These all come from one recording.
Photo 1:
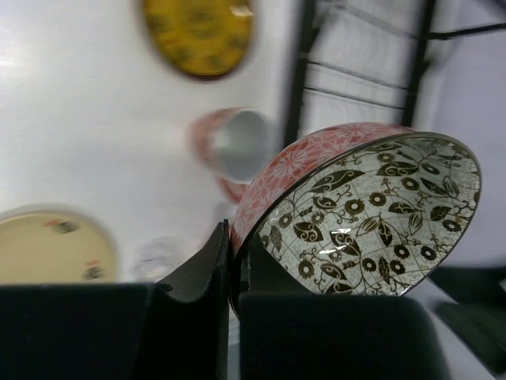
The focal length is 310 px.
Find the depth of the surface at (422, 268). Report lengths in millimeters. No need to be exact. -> About 167 mm.
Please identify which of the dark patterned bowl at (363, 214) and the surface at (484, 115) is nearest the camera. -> The closer one is the dark patterned bowl at (363, 214).
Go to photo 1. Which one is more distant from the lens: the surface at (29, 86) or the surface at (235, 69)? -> I'd go with the surface at (235, 69).
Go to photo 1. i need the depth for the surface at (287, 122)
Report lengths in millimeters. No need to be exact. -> The surface at (287, 122) sits about 466 mm away.
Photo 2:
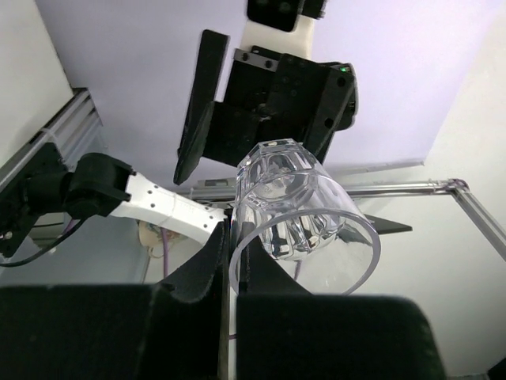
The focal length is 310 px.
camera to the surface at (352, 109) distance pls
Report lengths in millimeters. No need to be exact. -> About 326 mm from the camera.
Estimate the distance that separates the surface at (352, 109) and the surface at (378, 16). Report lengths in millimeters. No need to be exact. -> Straight line: 413 mm.
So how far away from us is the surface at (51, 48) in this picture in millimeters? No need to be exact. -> It's about 550 mm away.
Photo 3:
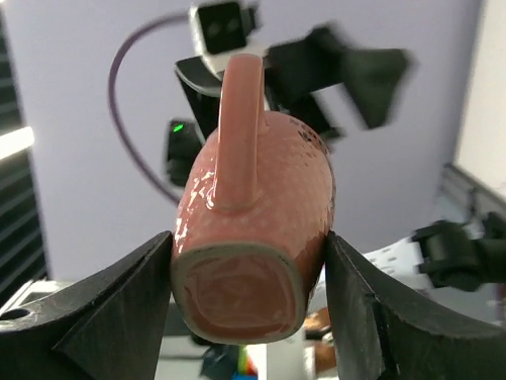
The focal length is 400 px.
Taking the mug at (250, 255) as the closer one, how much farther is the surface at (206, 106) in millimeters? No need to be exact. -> Estimated 173 mm.
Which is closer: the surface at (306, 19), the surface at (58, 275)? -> Looks like the surface at (306, 19).
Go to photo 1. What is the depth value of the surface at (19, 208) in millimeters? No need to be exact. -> About 316 mm from the camera.
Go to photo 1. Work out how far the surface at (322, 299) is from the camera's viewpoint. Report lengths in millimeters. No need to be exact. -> Around 33 mm.
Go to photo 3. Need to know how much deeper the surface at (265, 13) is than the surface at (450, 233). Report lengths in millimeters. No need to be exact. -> About 190 mm further away.
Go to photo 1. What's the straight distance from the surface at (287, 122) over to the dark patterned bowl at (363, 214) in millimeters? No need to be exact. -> ~317 mm
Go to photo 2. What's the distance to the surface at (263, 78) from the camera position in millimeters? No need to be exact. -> Approximately 261 mm.
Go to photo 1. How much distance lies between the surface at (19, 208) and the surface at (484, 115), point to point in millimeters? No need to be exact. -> My estimate is 825 mm.
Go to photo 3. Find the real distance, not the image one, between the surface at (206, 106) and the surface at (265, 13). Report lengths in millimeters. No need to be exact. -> 500 mm or so.
